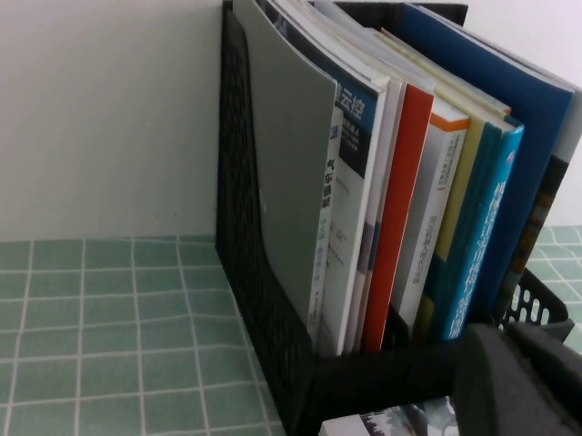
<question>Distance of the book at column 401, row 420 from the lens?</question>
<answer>419 mm</answer>
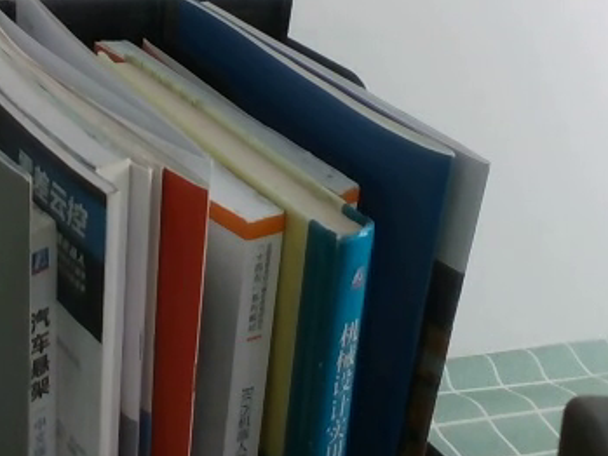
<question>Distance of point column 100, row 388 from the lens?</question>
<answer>341 mm</answer>
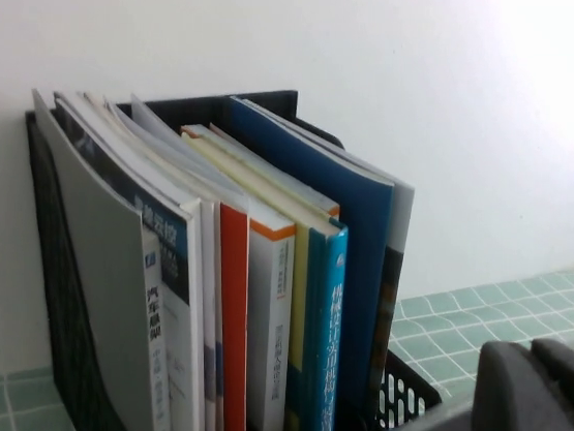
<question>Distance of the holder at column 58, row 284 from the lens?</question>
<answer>523 mm</answer>
